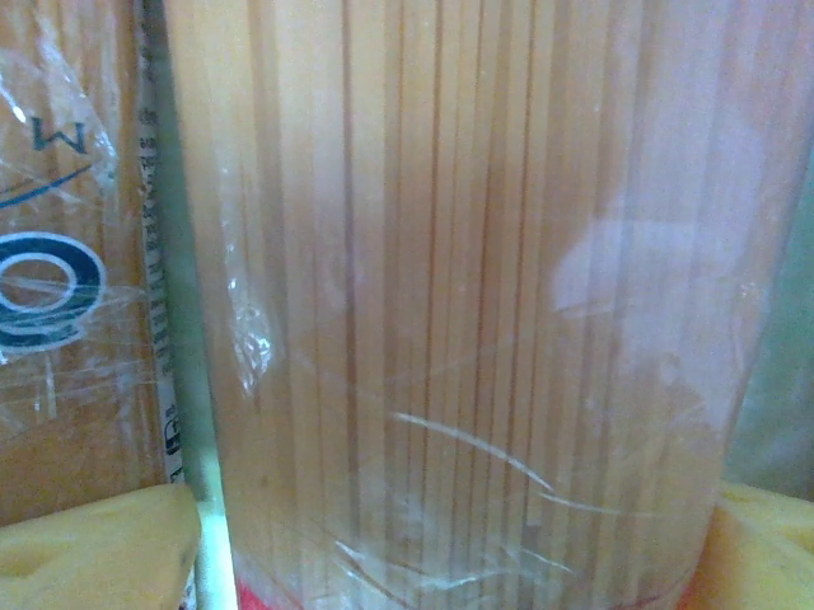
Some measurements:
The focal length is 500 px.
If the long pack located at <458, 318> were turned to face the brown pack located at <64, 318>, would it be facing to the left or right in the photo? Left.
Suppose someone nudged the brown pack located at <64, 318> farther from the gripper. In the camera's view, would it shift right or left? Left.
